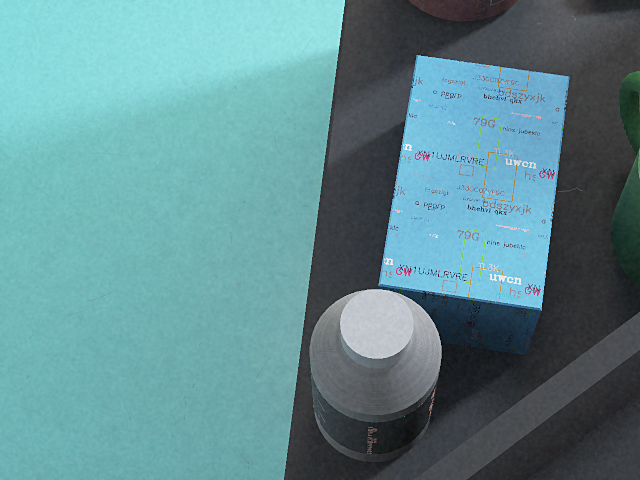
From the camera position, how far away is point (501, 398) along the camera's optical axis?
71.7 cm

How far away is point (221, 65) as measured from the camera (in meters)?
1.588

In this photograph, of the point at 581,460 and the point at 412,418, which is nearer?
the point at 412,418

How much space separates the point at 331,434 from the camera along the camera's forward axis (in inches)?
27.16

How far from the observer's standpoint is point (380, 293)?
2.017 feet

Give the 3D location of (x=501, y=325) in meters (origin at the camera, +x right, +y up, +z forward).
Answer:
(0.084, -0.040, 0.692)

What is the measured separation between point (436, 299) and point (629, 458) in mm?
122

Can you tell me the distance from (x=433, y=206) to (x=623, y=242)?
0.104 meters

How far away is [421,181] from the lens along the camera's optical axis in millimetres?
690

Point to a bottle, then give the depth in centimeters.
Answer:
(374, 374), 62.0 centimeters

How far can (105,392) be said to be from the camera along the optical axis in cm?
145.1

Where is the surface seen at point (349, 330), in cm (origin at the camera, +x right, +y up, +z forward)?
(1.2, -3.7, 60.9)

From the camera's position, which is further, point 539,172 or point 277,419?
point 277,419

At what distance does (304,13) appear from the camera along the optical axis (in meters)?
1.610

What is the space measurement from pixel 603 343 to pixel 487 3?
24.2cm

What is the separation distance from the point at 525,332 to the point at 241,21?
0.971m

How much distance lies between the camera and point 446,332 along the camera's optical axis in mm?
713
